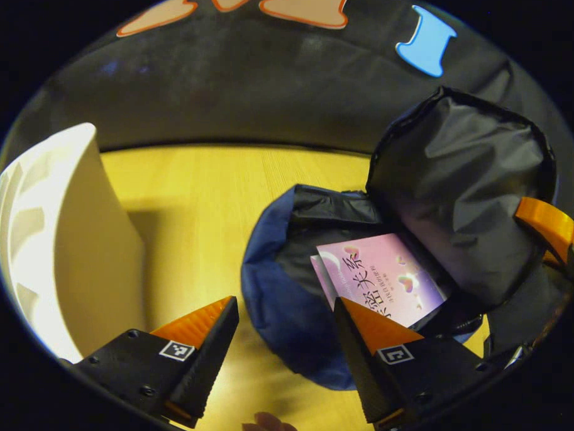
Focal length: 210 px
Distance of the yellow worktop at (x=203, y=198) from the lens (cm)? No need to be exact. 31 cm.
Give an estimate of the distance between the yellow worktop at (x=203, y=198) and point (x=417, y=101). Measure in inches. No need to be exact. 20 in.
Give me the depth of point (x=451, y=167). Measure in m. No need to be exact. 0.15 m.
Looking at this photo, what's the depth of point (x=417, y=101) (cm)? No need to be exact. 32 cm.
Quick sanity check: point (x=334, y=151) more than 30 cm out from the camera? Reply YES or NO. YES.
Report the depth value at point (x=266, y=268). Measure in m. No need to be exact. 0.22 m.
